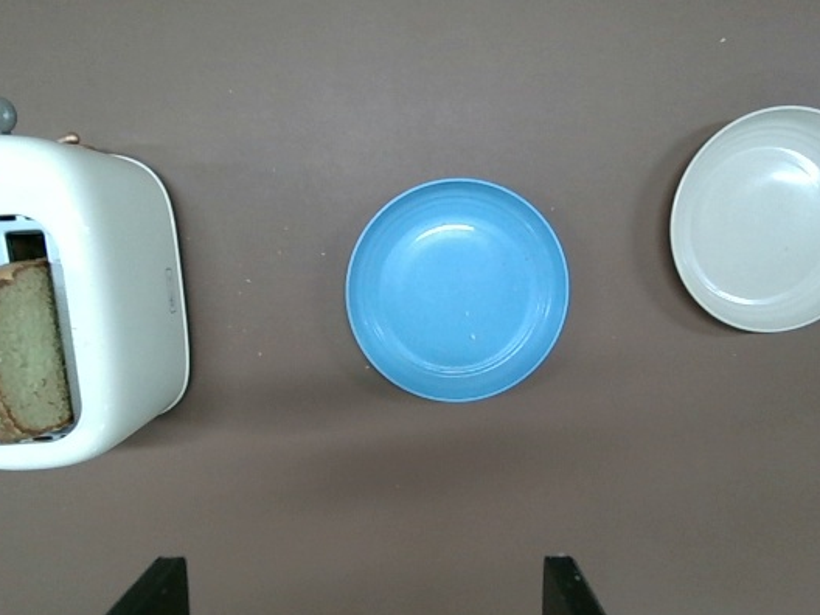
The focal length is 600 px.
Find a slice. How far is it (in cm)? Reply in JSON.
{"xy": [5, 323], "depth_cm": 35.0}
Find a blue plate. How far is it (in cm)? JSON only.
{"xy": [457, 281], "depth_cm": 55.0}
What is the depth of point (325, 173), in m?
0.536
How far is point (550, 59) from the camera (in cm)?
52.6
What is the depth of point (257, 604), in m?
0.607
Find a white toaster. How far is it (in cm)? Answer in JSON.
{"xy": [5, 199], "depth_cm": 37.7}
